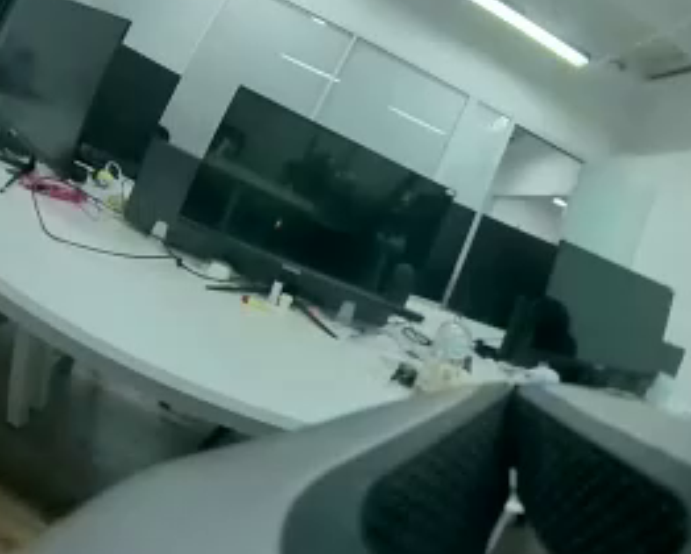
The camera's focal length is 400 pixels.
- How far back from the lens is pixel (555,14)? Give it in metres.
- 2.910 m.
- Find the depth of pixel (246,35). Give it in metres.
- 3.196 m.
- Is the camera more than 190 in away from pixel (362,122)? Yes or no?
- No.
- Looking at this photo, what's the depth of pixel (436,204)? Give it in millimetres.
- 1035 mm.
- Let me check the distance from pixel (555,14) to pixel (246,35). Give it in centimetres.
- 292.7 cm.
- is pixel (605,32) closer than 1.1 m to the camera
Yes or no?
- No.
